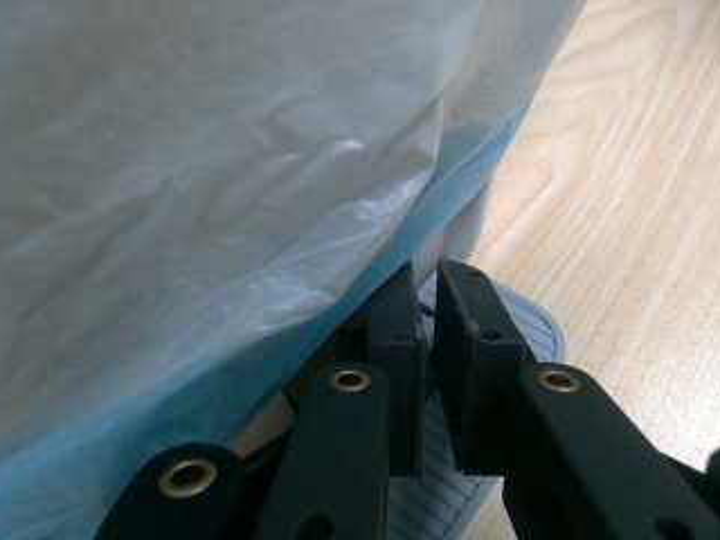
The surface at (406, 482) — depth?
95 mm
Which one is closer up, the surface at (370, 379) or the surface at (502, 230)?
the surface at (370, 379)
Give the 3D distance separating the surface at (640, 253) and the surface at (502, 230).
39 mm
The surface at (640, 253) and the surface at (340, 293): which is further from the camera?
the surface at (640, 253)
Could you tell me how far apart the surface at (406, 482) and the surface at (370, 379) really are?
40 mm
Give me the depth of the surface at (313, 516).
44 mm
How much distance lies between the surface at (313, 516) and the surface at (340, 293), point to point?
40 mm
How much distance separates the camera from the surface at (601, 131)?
167 mm
